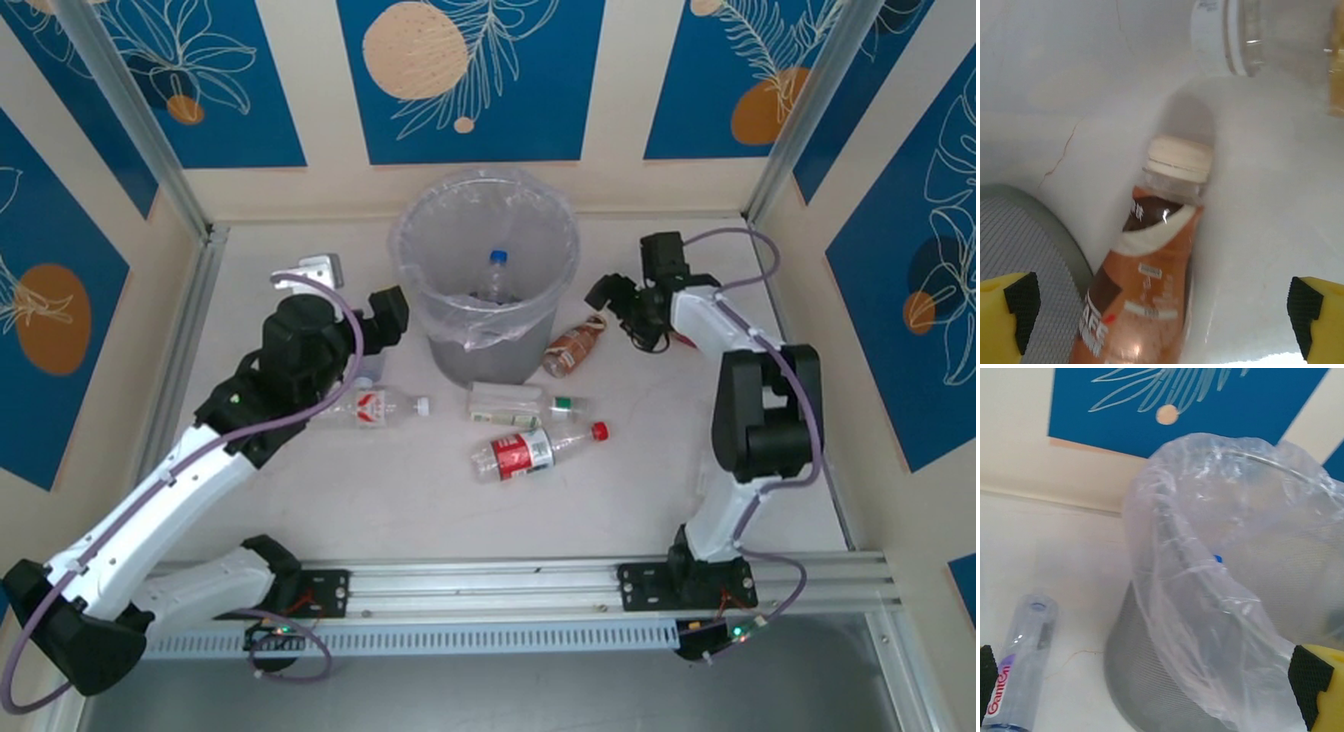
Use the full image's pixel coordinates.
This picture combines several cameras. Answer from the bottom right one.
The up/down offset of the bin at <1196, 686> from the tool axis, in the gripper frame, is 101 millimetres down.
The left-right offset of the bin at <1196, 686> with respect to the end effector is 39 millimetres right.
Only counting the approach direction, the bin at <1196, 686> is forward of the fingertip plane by 74 millimetres.
